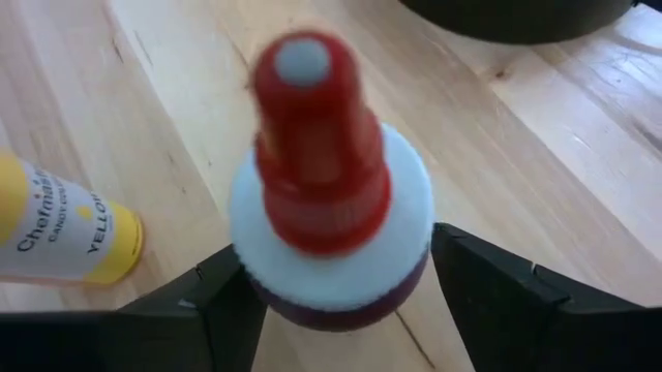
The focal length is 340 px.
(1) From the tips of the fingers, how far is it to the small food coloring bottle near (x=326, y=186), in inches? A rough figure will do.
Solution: 2 inches.
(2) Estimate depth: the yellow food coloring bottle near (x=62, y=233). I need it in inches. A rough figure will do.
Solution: 4 inches.
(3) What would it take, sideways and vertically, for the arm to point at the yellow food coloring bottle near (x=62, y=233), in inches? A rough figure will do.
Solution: Left by 3 inches and up by 0 inches.
